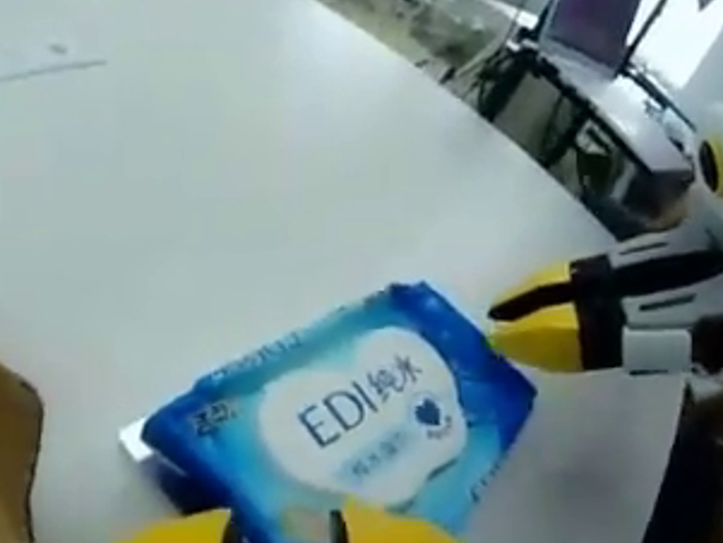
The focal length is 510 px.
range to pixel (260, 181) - 35 centimeters
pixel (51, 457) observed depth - 17 centimeters
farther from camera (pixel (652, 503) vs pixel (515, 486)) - Pixel (652, 503)
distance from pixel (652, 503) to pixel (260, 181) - 38 centimeters
